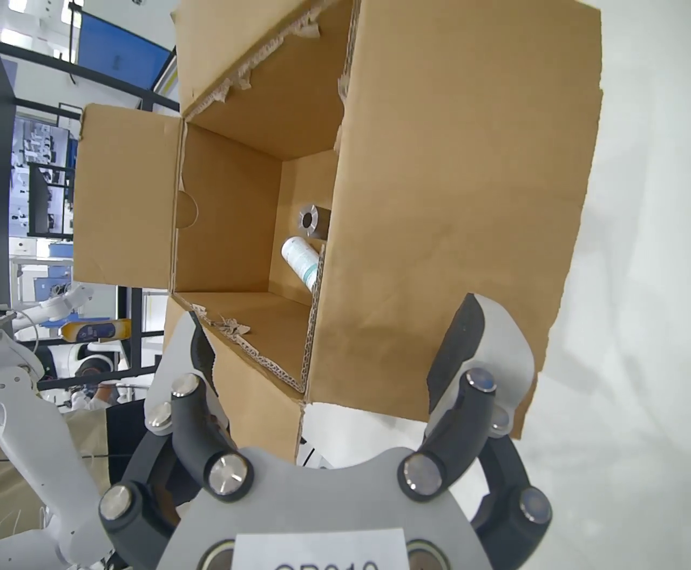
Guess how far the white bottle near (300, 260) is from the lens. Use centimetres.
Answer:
33.7 centimetres
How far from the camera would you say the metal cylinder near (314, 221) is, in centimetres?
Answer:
30.6 centimetres
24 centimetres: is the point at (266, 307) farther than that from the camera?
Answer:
Yes
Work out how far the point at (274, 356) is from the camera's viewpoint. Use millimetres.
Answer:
208 millimetres
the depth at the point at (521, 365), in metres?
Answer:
0.078 metres
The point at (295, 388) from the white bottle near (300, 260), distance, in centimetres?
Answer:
19.6 centimetres
